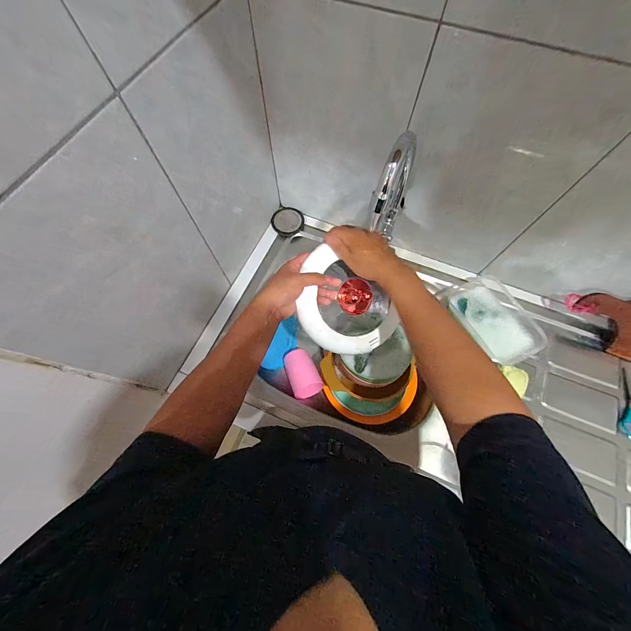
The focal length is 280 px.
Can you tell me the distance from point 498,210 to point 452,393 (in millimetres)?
360

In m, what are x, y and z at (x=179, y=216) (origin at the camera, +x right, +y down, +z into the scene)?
(-0.193, -0.141, 0.399)

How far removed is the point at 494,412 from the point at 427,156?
38.7 cm

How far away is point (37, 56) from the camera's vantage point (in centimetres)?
20.8

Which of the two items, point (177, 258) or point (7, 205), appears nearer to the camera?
point (7, 205)

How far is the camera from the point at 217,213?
0.48 metres

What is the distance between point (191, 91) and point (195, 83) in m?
0.01

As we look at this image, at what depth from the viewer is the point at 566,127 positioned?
34.8cm

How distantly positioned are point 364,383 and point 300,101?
0.51m

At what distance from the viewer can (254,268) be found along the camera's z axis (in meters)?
0.64

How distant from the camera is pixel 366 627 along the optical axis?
165 mm

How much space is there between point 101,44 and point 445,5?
343 mm

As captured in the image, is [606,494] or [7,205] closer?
[7,205]

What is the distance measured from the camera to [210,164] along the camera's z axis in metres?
0.41

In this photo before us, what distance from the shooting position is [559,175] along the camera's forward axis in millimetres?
393

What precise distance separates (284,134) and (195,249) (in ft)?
0.91

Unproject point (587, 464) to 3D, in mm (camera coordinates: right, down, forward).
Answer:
(486, 266, 501)

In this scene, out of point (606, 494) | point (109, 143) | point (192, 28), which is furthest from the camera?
point (606, 494)

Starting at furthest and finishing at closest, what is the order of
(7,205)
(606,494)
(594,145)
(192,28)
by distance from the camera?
(606,494) > (594,145) > (192,28) > (7,205)

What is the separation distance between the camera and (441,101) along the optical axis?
381mm

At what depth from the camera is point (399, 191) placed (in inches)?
18.64

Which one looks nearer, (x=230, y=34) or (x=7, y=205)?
(x=7, y=205)

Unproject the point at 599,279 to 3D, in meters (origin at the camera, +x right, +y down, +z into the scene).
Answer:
(0.527, -0.067, 0.520)
